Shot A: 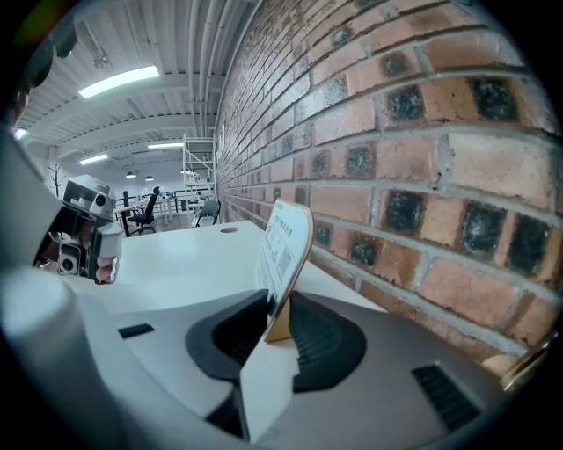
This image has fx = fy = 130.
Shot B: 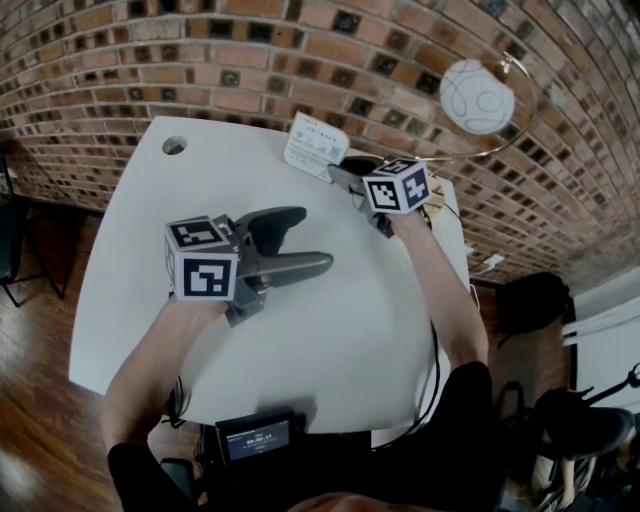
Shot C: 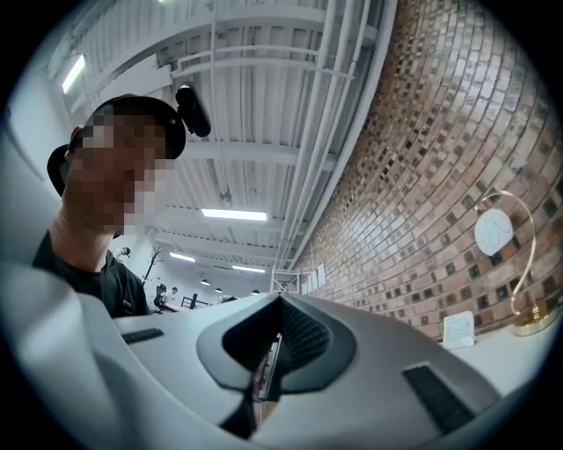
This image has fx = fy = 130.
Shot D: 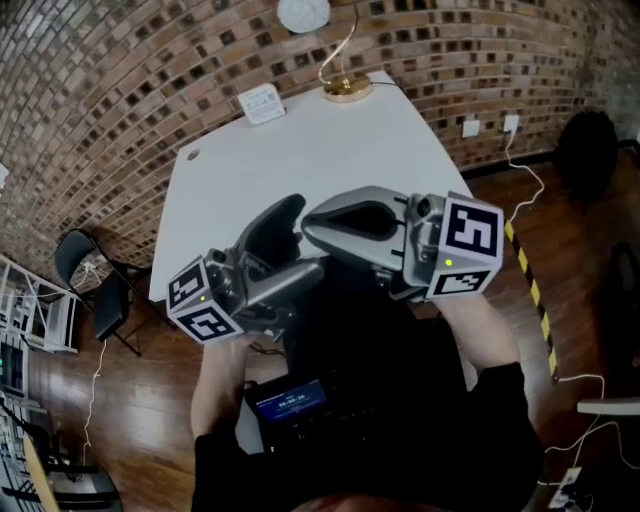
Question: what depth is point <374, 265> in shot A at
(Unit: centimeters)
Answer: 15.0 cm.

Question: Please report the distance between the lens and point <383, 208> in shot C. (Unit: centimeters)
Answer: 78.0 cm.

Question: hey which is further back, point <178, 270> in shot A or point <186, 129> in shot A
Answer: Point <186, 129> in shot A.

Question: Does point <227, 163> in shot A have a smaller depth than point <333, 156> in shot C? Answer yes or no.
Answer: Yes.

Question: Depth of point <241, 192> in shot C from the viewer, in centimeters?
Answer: 258.3 cm.

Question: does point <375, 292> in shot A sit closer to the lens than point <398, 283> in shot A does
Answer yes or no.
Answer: No.

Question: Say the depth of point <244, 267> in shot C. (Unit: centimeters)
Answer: 447.1 cm.

